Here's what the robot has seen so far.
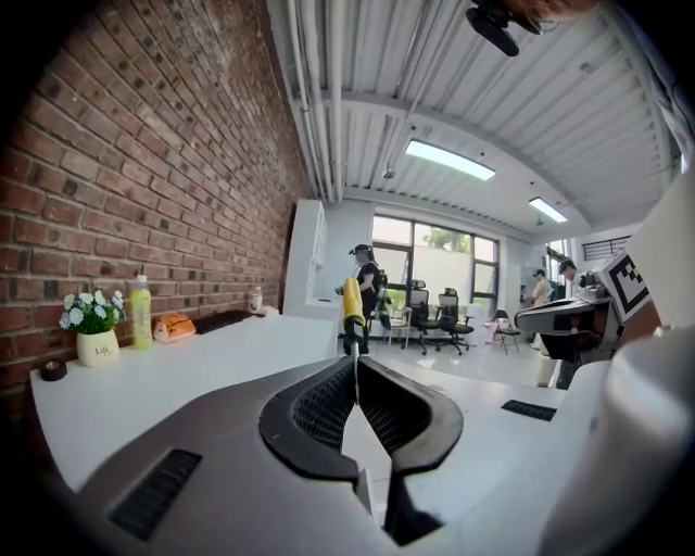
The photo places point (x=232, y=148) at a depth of 0.6 meters.
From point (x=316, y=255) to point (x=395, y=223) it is 2.2 meters.
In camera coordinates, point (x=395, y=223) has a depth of 3.4 meters.
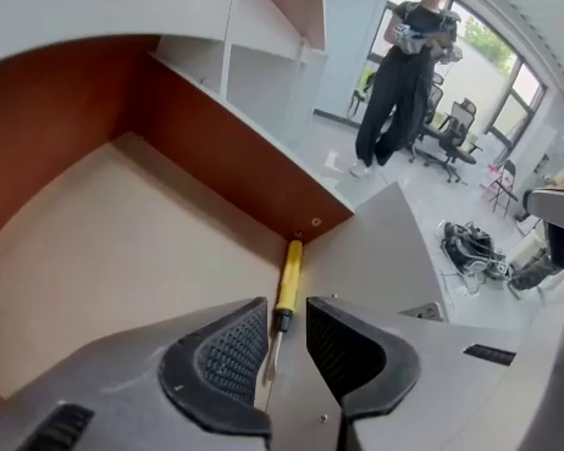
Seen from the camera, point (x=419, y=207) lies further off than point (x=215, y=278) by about 1.1 meters.
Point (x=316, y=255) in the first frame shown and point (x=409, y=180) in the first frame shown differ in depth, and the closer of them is point (x=316, y=255) in the first frame shown.
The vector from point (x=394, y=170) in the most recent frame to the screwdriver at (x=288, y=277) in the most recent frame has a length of 2.0 meters.
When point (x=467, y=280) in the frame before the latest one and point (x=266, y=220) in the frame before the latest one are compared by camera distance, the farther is point (x=467, y=280) in the frame before the latest one.
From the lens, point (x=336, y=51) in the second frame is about 1.7 meters away.
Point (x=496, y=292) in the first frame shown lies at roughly 3.4 meters from the camera.
